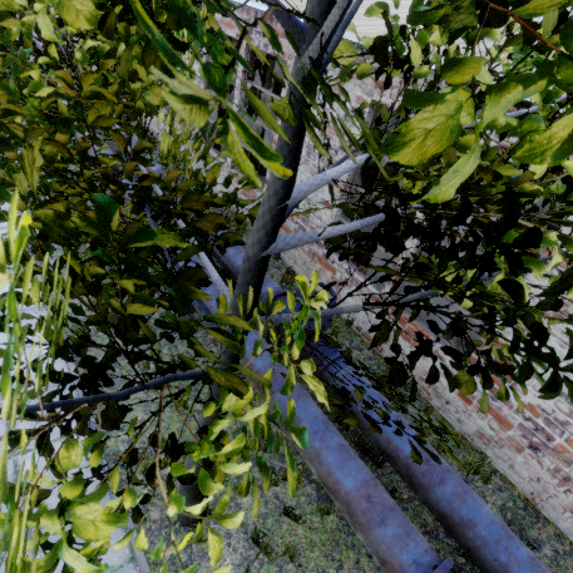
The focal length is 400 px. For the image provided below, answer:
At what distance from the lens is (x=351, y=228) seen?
104 inches

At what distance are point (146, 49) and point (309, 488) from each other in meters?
5.78

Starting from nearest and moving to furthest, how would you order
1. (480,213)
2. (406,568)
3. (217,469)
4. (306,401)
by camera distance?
(480,213) < (217,469) < (406,568) < (306,401)

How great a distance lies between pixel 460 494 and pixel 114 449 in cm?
465

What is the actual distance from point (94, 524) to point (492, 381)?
6.38 ft

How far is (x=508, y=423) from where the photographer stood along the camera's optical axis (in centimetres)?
652

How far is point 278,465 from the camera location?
6.02 metres

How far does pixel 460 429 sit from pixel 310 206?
5.38 metres

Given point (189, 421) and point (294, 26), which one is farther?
point (189, 421)

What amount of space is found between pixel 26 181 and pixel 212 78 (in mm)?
827

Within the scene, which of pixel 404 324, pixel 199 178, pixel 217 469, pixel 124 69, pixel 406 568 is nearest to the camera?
pixel 124 69

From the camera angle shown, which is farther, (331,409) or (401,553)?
(331,409)

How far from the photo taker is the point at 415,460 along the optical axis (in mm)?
2085

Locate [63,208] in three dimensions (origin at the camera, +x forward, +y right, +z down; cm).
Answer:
(262, -150, -52)

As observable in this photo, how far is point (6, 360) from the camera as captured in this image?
63 cm

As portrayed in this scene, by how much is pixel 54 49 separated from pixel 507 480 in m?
8.08

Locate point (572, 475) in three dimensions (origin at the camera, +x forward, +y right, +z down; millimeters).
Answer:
(5924, 4059, 2713)

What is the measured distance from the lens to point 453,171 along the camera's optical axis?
1.17m

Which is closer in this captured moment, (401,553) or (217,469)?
(217,469)

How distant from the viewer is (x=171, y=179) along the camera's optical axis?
262 centimetres

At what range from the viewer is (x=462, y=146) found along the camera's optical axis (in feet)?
7.18

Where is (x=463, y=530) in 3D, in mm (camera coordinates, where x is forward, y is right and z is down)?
(4725, 2037, 2846)

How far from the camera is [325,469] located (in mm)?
4905
